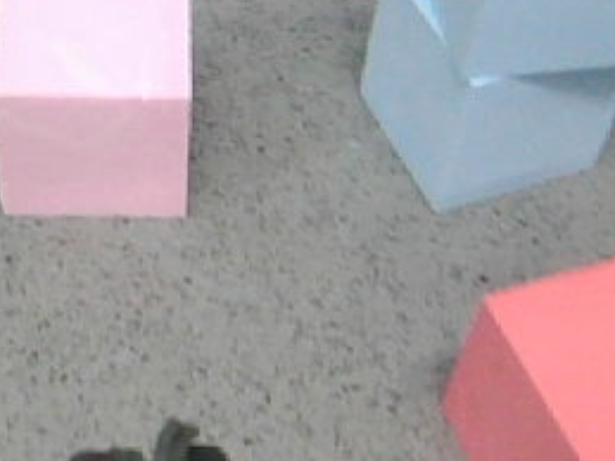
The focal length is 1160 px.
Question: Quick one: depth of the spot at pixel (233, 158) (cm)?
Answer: approx. 40.8 cm

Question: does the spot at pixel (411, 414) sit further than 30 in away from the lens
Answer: nope

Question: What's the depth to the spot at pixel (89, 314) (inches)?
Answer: approx. 14.3 in

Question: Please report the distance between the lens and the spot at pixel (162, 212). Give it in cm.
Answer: approx. 38.6 cm

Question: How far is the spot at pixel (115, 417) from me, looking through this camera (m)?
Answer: approx. 0.343 m

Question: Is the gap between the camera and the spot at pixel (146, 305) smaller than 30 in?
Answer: yep

